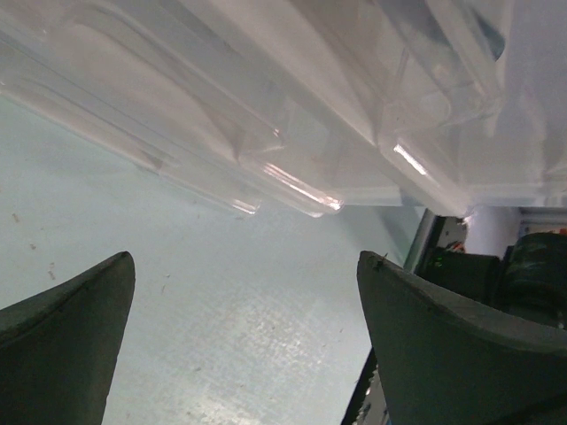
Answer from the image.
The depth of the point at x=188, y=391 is 229 mm.
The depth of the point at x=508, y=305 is 387 mm.
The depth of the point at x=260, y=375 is 274 mm.
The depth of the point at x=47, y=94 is 170 mm.
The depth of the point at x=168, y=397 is 220 mm.
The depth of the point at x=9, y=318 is 79 mm.
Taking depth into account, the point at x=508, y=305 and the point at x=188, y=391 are 318 mm apart.
